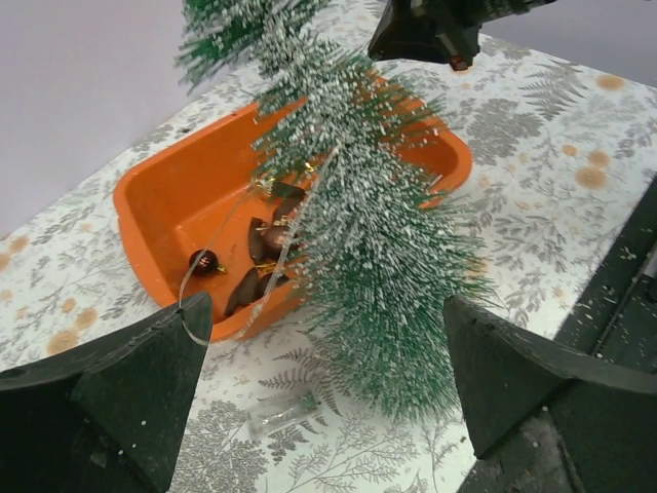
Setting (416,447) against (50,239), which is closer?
(416,447)

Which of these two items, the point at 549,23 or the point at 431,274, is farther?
the point at 549,23

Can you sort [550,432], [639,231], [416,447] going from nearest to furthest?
[550,432], [416,447], [639,231]

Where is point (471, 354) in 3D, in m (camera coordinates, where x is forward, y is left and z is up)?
(0.119, -0.042, -0.031)

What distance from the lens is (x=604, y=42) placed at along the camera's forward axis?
2.153 ft

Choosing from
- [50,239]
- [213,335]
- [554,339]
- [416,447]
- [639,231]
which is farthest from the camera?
[50,239]

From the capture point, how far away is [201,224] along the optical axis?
0.578 m

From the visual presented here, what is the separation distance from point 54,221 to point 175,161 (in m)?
0.261

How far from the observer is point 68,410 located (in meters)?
0.069

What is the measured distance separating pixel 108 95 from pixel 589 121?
0.749 m

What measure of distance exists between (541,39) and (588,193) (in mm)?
352

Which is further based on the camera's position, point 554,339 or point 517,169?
point 517,169

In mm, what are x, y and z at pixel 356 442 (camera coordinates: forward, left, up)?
(411, -28, -198)

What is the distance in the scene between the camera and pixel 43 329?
52.5 cm

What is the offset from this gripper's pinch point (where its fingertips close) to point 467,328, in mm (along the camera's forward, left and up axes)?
(-26, -44, -5)

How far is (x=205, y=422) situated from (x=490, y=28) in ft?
2.694

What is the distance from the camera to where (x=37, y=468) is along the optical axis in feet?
0.214

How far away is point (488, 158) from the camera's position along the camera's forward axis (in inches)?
23.17

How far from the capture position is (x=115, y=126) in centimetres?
66.4

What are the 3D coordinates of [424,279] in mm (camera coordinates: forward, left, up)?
(205, -48, -15)

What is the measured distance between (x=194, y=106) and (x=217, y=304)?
0.422 metres

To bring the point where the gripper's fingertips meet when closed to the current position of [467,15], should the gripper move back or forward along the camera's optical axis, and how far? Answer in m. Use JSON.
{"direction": "forward", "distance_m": 0.115}

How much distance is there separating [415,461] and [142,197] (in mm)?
446

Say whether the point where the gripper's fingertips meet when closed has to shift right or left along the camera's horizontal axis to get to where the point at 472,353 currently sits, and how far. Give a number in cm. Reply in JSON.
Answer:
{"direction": "right", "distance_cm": 4.4}

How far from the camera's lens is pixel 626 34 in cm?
63.1

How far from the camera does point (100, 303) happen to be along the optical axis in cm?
53.6

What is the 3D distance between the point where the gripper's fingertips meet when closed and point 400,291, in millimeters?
71
